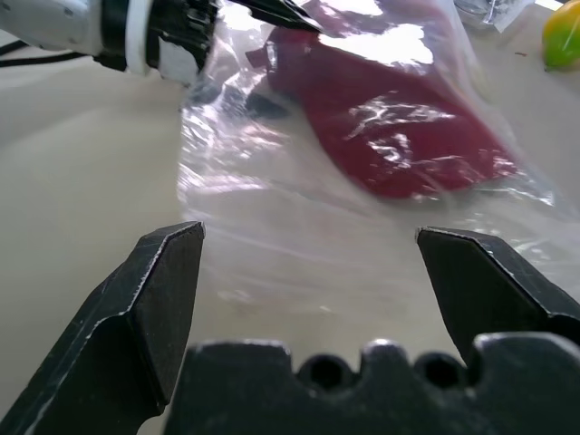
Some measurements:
Say the depth of the spot at (114,293).
(A) 6.1 centimetres (B) 3.0 centimetres
-> (A)
What is the distance between the camera and the spot at (185,295)?
(A) 15.0 centimetres (B) 8.2 centimetres (C) 27.5 centimetres (D) 50.3 centimetres
-> (B)
For this image, is the spot at (149,36) less than 10 centimetres away from the camera?
(A) No (B) Yes
-> (A)
Is the spot at (139,43) further back in the scene than the spot at (427,239)?
(A) No (B) Yes
-> (B)
The spot at (219,413) is less than 3.4 centimetres from camera, true?
(A) Yes (B) No
-> (B)
How much distance separates the camera from the spot at (131,34)?
(A) 15.4 centimetres (B) 10.1 centimetres (C) 35.7 centimetres (D) 23.4 centimetres
-> (D)
